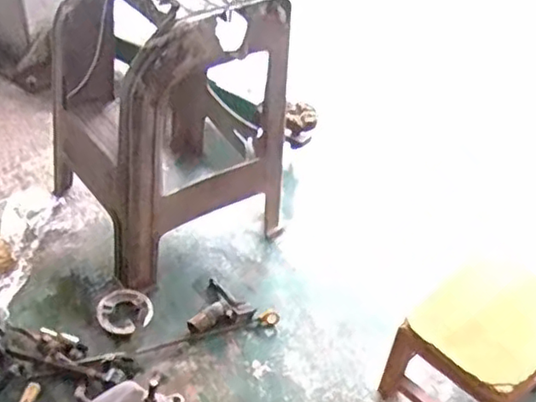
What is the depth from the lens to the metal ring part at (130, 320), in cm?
136.2
